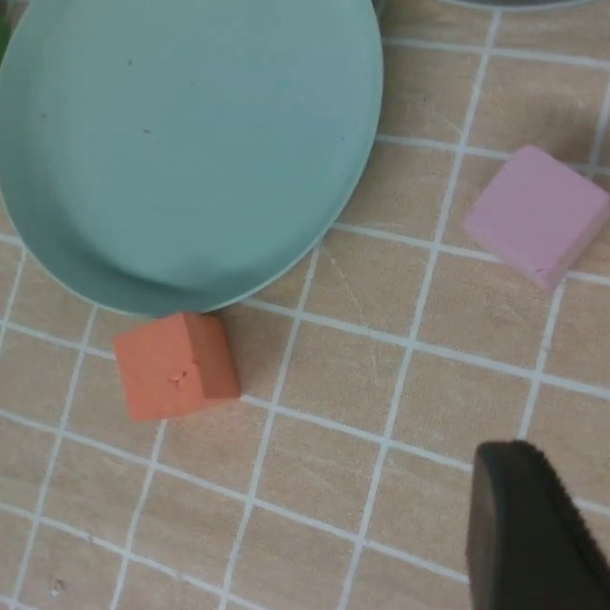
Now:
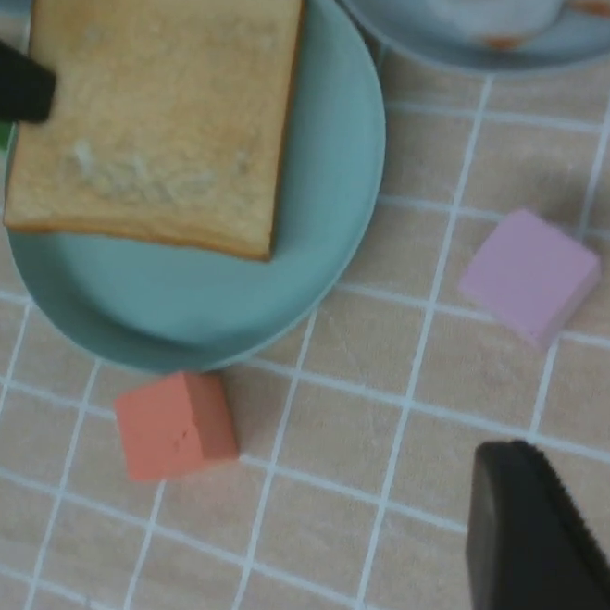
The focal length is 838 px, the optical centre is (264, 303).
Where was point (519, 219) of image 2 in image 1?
[528, 157]
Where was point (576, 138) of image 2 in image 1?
[586, 74]
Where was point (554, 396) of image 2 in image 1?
[559, 336]
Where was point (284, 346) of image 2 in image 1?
[285, 287]
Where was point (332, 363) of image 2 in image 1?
[335, 304]
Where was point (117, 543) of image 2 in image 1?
[118, 483]
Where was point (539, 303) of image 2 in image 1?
[546, 241]
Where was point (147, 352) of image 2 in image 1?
[148, 292]
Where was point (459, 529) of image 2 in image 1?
[462, 468]
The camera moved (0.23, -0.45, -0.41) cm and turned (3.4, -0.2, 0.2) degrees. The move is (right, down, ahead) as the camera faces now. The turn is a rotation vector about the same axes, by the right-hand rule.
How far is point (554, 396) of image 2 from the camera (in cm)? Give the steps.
Match in image 1: (559, 336)
Lens distortion: small
With the camera's turn undone = (559, 336) rotated by (-3.4, 0.2, -0.2) degrees = (564, 385)
Parallax in y = 385 - 396 = -11 px
Pixels from centre = 385 - 303 = 82 px
Depth = (focal length × move down - pixels from centre × move ahead) / parallax = (838 × (-0.45) - 82 × (-0.41)) / (-11) = (-377.1 - (-33.62)) / (-11) = -343.48 / (-11) = 31.2 cm
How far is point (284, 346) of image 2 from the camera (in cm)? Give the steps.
Match in image 1: (285, 287)
Lens distortion: small
With the camera's turn undone = (285, 287) rotated by (-3.4, 0.2, -0.2) degrees = (288, 337)
Parallax in y = 337 - 346 = -9 px, too small to triangulate
Estimated depth ≈ 35.9 cm
